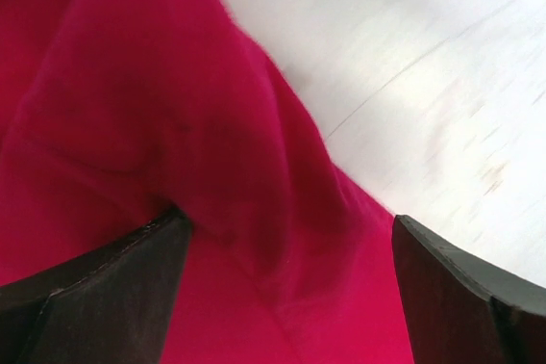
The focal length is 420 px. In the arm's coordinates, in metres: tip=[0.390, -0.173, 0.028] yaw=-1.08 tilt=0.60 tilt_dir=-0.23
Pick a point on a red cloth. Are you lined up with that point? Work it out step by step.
Red cloth: at (88, 112)
Spot straight below the gripper: (281, 214)
Gap right in the picture ≈ -0.056 m
Gap up in the picture ≈ 0.044 m
Picture right, in the arm's axes = (cos(yaw), sin(yaw)) = (cos(-1.08), sin(-1.08)) = (0.471, -0.882)
Picture up, in the arm's axes = (-sin(yaw), cos(yaw)) = (0.882, 0.471)
Move = gap right * picture right + gap up * picture up = -0.056 * (0.471, -0.882) + 0.044 * (0.882, 0.471) = (0.012, 0.070) m
Target = tip + move = (0.390, -0.173) + (0.012, 0.070) = (0.402, -0.103) m
Length of the move = sqrt(0.012^2 + 0.070^2) = 0.071 m
Lined up (within 0.02 m)? 0.071 >= 0.02, so no
